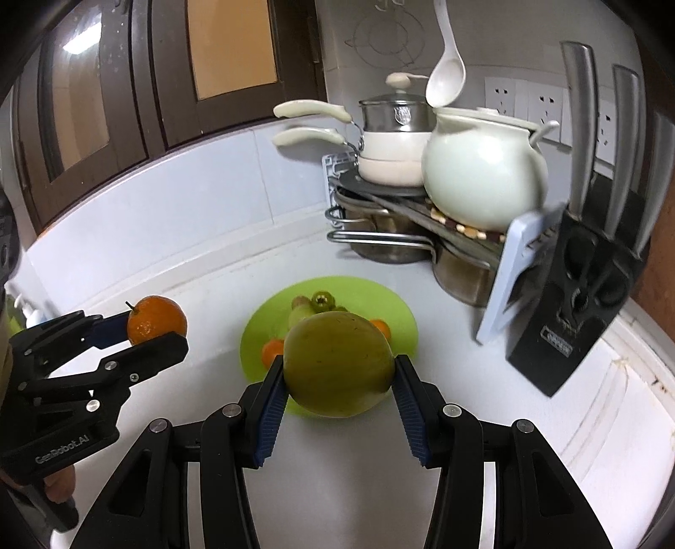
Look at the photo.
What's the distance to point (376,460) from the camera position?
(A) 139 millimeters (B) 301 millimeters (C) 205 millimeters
(C) 205 millimeters
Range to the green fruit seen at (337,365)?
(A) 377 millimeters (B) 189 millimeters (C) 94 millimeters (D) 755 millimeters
(C) 94 millimeters
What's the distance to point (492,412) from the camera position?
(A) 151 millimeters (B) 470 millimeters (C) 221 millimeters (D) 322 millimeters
(C) 221 millimeters
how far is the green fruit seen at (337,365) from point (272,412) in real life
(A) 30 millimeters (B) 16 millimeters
(A) 30 millimeters
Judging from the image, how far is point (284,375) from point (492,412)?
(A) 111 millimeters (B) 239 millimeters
(B) 239 millimeters
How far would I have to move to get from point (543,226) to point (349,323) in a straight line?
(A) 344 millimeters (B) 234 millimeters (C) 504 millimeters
(B) 234 millimeters
